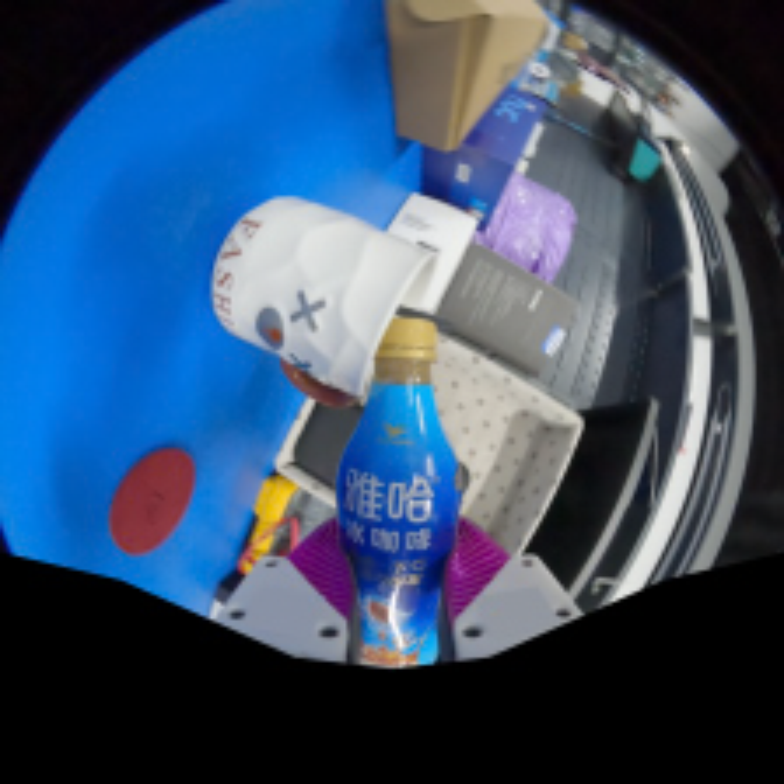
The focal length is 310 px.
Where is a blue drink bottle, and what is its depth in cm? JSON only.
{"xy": [397, 477], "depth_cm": 10.2}
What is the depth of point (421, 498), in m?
0.101
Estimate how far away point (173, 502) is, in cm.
16.1
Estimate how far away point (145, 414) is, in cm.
11.8
